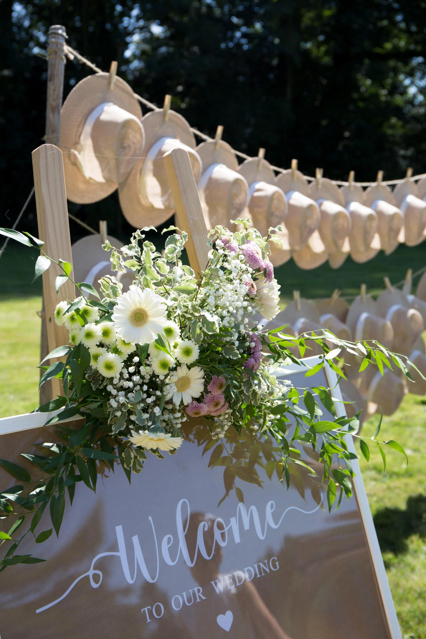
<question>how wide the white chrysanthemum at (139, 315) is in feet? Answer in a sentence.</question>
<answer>The estimated width of the white chrysanthemum at (139, 315) is 0.3 ft.</answer>
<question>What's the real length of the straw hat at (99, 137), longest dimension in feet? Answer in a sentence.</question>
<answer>Physically, the straw hat at (99, 137) is about 1.0 ft in length.</answer>
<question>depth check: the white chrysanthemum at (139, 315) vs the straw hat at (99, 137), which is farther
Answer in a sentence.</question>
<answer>Seen from the camera, of the white chrysanthemum at (139, 315) and the straw hat at (99, 137) the further one is the straw hat.</answer>
